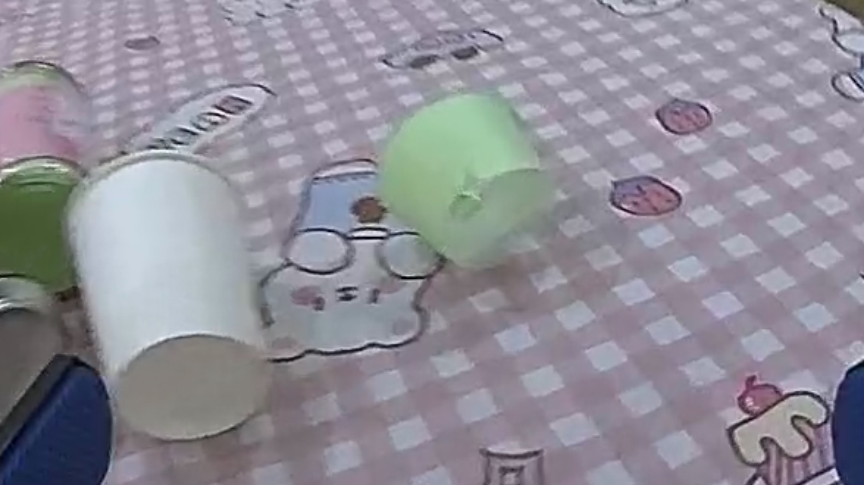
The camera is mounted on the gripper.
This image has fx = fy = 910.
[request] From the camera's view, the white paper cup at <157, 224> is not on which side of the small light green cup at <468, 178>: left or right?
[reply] right
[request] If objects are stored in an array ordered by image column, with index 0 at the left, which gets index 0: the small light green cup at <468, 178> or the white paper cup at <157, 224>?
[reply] the white paper cup
